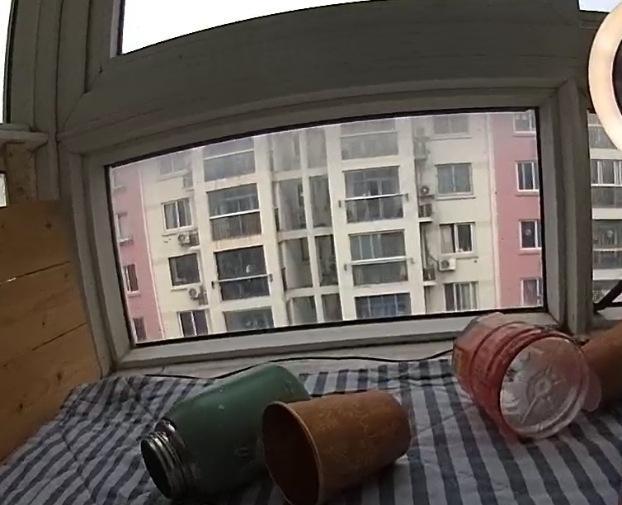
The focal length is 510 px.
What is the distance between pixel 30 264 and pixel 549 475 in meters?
0.645

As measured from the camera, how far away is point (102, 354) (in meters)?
0.736

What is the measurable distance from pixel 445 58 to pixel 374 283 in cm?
32.5

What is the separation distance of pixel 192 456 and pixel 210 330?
0.466 m

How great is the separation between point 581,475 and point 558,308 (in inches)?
15.39

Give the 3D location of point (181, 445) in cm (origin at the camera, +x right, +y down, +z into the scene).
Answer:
(-9.2, 12.2, 31.7)

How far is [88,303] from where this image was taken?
28.50 inches

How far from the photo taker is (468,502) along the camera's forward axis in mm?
276

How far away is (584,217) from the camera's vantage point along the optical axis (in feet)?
1.970

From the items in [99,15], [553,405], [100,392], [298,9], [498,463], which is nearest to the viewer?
[498,463]

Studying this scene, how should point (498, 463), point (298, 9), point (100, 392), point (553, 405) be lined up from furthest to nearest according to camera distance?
point (298, 9), point (100, 392), point (553, 405), point (498, 463)

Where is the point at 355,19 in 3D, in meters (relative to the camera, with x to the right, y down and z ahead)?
(0.039, -0.305, 0.615)

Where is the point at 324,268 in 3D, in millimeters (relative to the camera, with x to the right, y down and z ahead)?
(20, 23, 730)

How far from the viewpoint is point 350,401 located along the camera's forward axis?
32.5cm

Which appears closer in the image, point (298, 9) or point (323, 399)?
point (323, 399)

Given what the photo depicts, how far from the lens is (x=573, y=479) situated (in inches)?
10.73

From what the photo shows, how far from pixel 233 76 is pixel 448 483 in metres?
0.561

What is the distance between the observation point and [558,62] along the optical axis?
57.0 centimetres

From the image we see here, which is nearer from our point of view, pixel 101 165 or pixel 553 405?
pixel 553 405

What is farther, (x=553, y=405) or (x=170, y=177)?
(x=170, y=177)

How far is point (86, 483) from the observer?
0.378m

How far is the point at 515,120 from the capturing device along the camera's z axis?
0.647 meters

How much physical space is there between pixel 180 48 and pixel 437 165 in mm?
401
